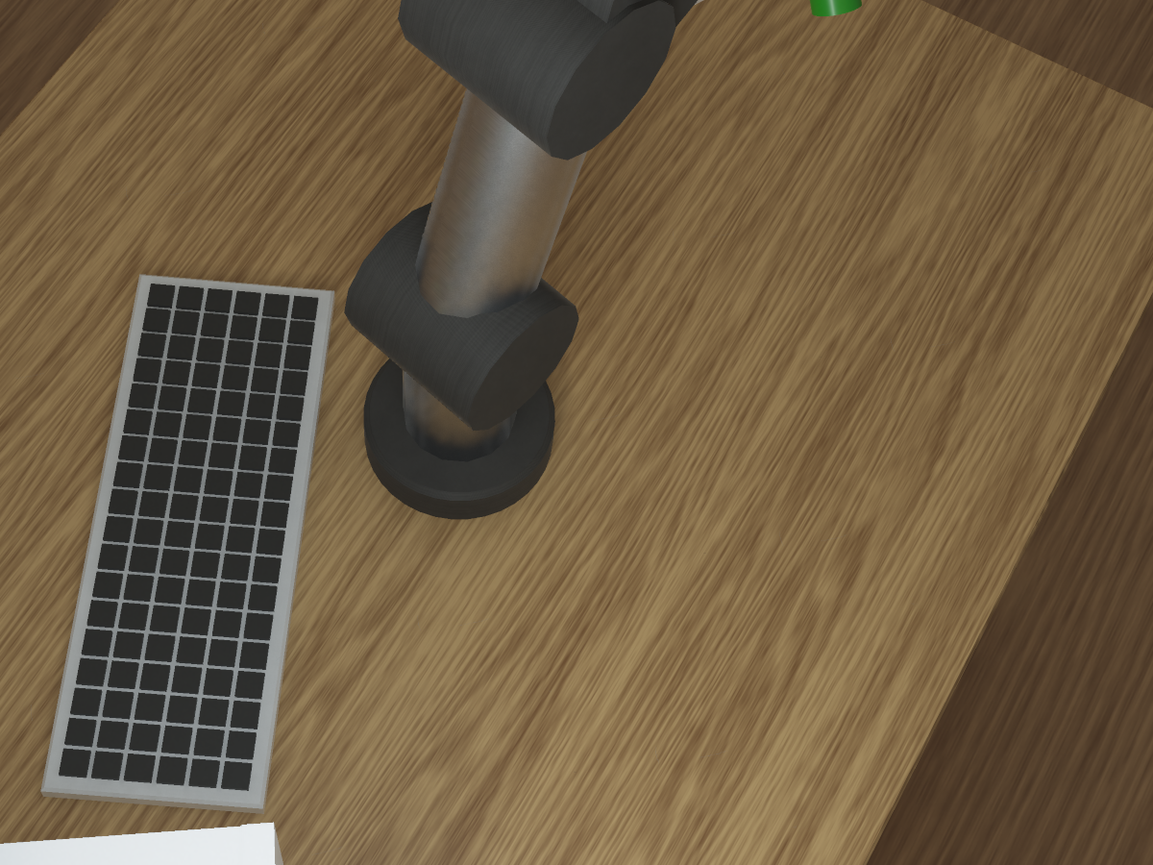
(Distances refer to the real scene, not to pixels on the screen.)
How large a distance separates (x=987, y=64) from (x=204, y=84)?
0.570 meters

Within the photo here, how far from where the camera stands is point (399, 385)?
1316 millimetres

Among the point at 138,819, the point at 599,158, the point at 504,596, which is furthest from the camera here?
the point at 599,158

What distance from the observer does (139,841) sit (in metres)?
0.905

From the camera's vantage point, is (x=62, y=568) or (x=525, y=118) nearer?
(x=525, y=118)

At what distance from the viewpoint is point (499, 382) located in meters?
1.173

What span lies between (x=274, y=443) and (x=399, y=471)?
87 mm

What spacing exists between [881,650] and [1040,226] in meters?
0.350

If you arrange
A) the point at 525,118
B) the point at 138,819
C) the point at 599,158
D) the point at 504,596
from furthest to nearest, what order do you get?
the point at 599,158, the point at 504,596, the point at 138,819, the point at 525,118

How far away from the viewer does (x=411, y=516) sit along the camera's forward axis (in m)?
1.312

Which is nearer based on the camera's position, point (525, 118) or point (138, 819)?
point (525, 118)

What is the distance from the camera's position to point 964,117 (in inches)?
58.55

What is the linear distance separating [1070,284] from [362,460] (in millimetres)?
506

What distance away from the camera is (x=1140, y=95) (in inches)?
96.11

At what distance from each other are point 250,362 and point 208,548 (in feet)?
0.441

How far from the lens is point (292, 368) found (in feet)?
4.395

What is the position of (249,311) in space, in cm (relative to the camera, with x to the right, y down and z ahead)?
(-21.6, -8.0, 135.5)

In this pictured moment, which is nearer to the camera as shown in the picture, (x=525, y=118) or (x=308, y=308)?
(x=525, y=118)

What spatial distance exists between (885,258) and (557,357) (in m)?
0.313

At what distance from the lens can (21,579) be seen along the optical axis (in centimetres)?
127.5

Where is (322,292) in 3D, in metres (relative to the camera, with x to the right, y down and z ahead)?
(-0.169, -0.093, 1.369)

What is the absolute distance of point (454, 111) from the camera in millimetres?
1462

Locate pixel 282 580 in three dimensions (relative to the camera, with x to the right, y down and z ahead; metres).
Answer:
(-0.182, 0.091, 1.271)
